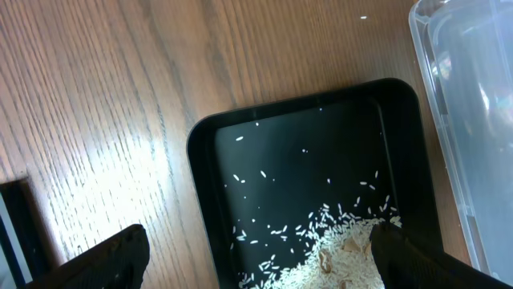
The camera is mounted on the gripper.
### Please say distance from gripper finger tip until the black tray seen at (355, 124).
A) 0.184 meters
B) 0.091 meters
A

